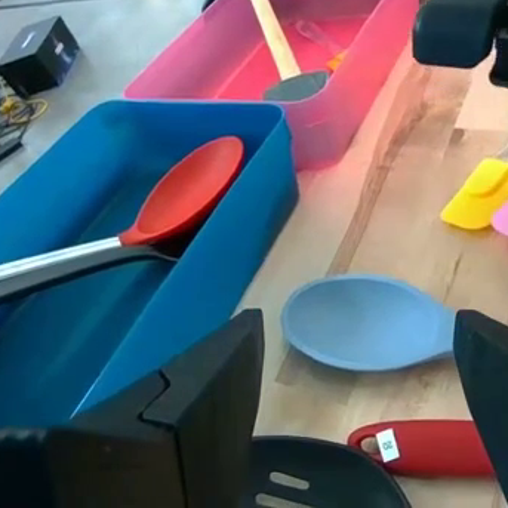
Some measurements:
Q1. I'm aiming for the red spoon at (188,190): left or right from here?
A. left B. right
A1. A.

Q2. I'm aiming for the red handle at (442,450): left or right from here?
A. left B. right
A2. B.

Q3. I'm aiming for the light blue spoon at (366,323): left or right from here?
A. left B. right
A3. B.

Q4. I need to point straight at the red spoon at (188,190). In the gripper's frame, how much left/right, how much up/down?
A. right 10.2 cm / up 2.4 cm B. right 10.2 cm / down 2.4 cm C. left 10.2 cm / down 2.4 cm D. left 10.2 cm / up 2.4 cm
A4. C.

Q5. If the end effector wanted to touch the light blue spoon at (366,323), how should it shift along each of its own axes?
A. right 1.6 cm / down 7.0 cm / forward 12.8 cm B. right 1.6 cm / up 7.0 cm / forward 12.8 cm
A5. A.

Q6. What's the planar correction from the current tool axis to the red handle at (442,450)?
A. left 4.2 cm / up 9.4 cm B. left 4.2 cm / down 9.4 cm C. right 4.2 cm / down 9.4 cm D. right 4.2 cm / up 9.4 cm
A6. C.

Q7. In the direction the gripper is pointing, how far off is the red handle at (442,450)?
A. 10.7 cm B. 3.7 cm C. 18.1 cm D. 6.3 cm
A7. D.

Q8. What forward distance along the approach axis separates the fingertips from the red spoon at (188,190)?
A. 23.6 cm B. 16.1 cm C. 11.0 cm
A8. A.

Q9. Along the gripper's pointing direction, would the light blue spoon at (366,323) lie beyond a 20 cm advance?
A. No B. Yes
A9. A.

